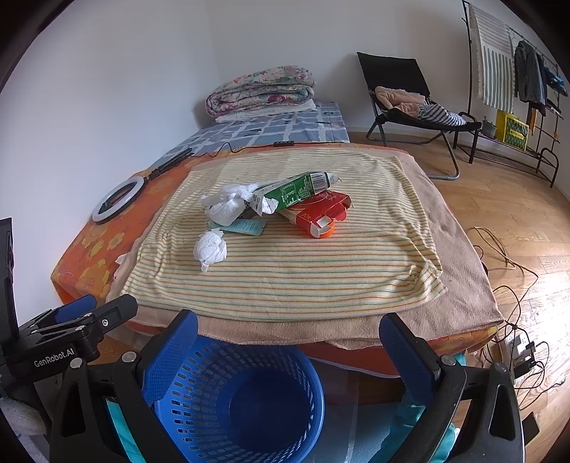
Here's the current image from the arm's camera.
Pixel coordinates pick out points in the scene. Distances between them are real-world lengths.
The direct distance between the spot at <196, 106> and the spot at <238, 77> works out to 40 cm.
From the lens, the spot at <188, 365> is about 31 cm away.
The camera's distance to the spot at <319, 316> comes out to 25 cm.
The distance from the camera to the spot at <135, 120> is 78 cm.
